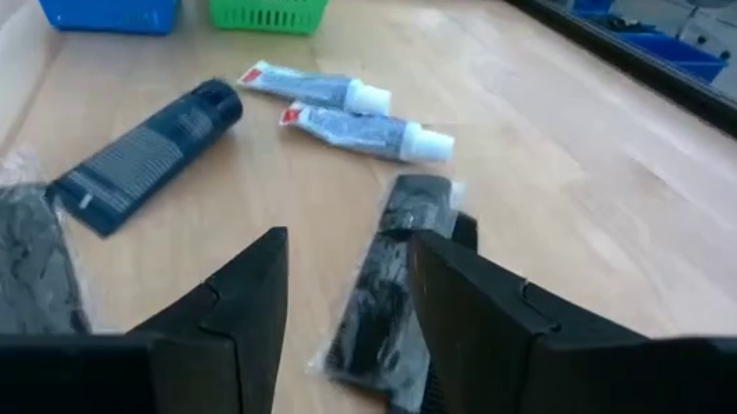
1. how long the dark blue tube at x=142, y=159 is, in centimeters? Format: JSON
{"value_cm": 10.2}
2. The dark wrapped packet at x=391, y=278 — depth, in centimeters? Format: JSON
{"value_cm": 18.7}
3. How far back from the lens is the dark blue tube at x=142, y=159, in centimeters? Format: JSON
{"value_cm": 21.2}
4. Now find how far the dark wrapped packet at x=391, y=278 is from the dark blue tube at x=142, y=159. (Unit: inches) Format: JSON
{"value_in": 4.9}
